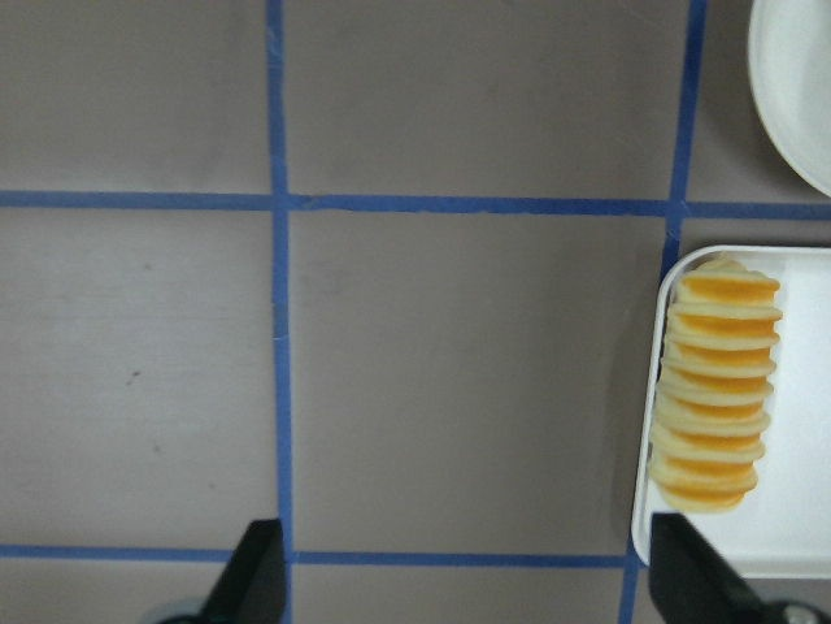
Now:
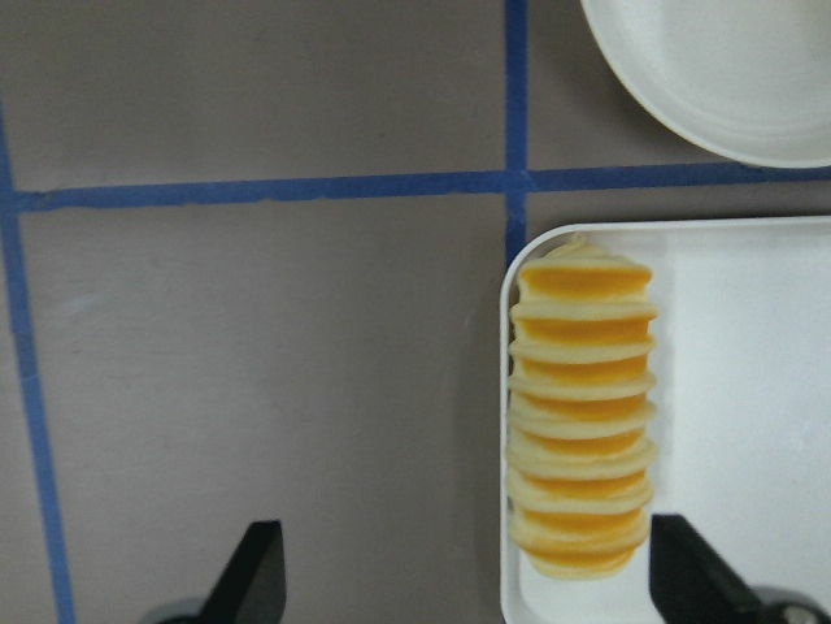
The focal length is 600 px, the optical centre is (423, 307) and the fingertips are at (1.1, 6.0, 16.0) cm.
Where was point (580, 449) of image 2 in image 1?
[719, 413]
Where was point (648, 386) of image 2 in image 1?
[770, 371]
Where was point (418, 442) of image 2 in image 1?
[578, 404]
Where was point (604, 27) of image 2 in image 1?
[764, 103]
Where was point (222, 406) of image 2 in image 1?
[430, 368]
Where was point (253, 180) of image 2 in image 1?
[476, 196]
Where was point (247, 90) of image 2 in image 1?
[478, 128]
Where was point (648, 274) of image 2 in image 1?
[777, 287]
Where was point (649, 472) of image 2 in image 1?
[763, 435]
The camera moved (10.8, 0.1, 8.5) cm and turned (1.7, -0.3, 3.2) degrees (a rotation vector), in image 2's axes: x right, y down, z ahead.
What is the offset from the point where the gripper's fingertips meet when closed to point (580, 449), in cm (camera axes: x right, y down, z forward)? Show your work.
In image 1: (719, 413)
Lens distortion: small
Without the rotation = (719, 413) rotated by (-1.7, 0.3, -3.2) degrees = (731, 415)
Disparity in x = 731 - 580 = 151 px
Pixels from centre = 731 - 423 = 308 px
Depth = (focal length × move right - pixels from centre × move ahead) / disparity = (600 × 10.8 - 308 × 8.5) / 151 = (6480 - 2618) / 151 = 3862 / 151 = 25.6 cm
Right of the camera = (x - centre x) × depth / focal length = (580 - 423) × 25.6 / 600 = 6.7 cm
Down from the camera = (y - centre y) × depth / focal length = (449 - 307) × 25.6 / 600 = 6.1 cm
Offset = (right, down, depth) - fingertips = (6.7, 6.1, 25.6) - (1.1, 6.0, 16.0) = (5.6, 0.1, 9.6) cm
Between the fingers? no
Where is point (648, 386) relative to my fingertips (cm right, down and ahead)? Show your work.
In image 1: (770, 371)
Lens distortion: small
Without the rotation = (770, 371) rotated by (-1.7, 0.3, -3.2) degrees = (779, 370)
Disparity in x = 779 - 648 = 131 px
Pixels from centre = 779 - 423 = 356 px
Depth = (focal length × move right - pixels from centre × move ahead) / disparity = (600 × 10.8 - 356 × 8.5) / 131 = (6480 - 3026) / 131 = 3454 / 131 = 26.4 cm
Right of the camera = (x - centre x) × depth / focal length = (648 - 423) × 26.4 / 600 = 9.9 cm
Down from the camera = (y - centre y) × depth / focal length = (386 - 307) × 26.4 / 600 = 3.5 cm
Offset = (right, down, depth) - fingertips = (9.9, 3.5, 26.4) - (1.1, 6.0, 16.0) = (8.8, -2.5, 10.4) cm
Between the fingers? no
